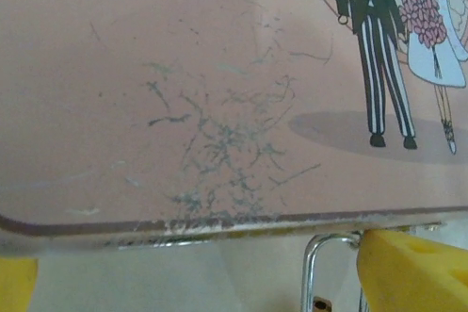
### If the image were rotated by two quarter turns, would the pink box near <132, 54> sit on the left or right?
right

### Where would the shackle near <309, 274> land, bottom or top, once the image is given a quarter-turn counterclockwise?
top

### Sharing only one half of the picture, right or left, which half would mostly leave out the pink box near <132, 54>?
right

